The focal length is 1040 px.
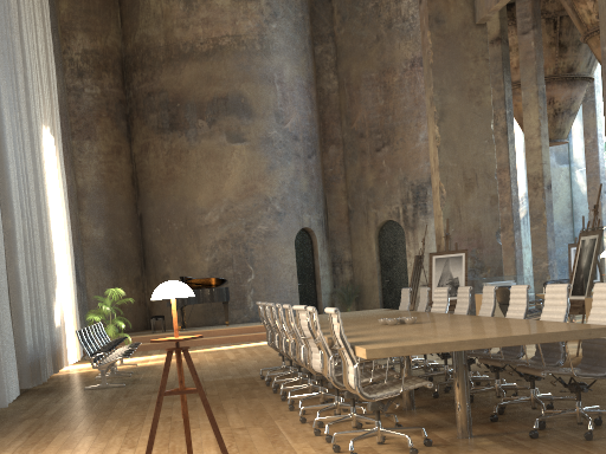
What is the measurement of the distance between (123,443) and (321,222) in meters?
19.4

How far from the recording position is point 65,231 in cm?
2036

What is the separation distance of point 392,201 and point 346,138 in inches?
92.2

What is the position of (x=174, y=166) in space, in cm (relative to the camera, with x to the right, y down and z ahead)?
(-324, -152, 2643)

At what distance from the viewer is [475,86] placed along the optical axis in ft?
66.5

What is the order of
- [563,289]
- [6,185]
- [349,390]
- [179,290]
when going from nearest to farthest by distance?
[179,290] < [349,390] < [563,289] < [6,185]

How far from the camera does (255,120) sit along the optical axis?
86.6 ft

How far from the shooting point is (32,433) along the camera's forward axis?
9.66 m

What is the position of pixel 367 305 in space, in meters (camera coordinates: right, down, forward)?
(1.70, 2.09, 27.74)

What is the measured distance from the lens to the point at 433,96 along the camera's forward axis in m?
20.2

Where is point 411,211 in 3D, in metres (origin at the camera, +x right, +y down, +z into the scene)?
(2.71, -0.36, 26.91)

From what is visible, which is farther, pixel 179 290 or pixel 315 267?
pixel 315 267

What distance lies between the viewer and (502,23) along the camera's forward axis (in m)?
21.5

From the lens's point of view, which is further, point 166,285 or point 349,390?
point 349,390

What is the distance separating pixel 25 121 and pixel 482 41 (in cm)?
878

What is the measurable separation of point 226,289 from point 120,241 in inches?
143

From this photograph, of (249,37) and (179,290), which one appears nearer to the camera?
(179,290)

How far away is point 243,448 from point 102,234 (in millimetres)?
19155

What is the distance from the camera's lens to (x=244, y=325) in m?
24.4

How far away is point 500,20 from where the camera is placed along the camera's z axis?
21.4 meters

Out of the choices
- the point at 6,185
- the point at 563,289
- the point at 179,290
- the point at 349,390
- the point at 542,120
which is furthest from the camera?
the point at 542,120

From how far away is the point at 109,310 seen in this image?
2059cm

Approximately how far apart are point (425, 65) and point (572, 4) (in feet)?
10.5
